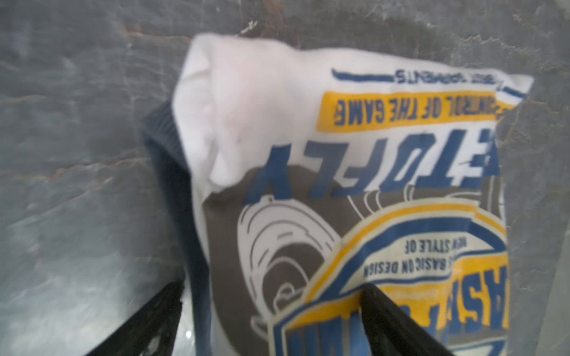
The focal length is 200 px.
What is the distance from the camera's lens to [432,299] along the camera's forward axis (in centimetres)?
10.1

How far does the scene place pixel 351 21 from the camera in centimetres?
11.9

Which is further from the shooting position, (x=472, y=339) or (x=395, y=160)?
(x=472, y=339)

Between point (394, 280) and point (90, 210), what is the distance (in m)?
0.139

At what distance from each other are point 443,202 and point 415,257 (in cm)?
2.9

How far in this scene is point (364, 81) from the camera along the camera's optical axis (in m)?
0.066

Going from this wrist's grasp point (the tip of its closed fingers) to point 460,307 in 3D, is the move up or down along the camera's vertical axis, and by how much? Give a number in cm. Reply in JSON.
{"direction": "down", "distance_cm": 2.0}

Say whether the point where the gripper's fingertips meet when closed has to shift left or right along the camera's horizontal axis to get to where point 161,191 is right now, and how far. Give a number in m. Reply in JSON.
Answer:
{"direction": "left", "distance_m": 0.050}

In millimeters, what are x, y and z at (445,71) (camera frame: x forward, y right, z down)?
(80, 69, -40)

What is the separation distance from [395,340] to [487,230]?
10.0 cm

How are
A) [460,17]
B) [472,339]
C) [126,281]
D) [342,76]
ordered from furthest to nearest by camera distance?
[460,17] > [472,339] > [126,281] > [342,76]

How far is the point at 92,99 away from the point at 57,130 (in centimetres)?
1.7

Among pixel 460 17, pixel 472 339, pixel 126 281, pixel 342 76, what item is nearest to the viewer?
pixel 342 76

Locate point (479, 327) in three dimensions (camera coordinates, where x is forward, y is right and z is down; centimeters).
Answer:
(12.0, 12.4, 8.4)

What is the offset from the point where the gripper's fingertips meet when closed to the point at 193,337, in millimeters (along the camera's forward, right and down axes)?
(10, -40, 28)

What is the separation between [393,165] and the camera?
0.084 meters

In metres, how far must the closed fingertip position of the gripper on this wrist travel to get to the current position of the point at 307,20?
0.133

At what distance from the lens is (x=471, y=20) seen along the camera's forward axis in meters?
0.157

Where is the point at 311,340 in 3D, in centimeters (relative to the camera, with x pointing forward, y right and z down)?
(8.3, 1.6, 6.3)

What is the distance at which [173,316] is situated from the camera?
3.34 inches

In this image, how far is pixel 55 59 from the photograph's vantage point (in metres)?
0.074

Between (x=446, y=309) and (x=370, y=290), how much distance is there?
0.200 ft

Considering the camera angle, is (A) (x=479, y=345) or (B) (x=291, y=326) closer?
(B) (x=291, y=326)

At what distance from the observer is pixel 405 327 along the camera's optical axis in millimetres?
64

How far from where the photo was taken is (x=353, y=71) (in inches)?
2.53

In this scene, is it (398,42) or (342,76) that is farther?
(398,42)

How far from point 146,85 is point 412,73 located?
0.106 metres
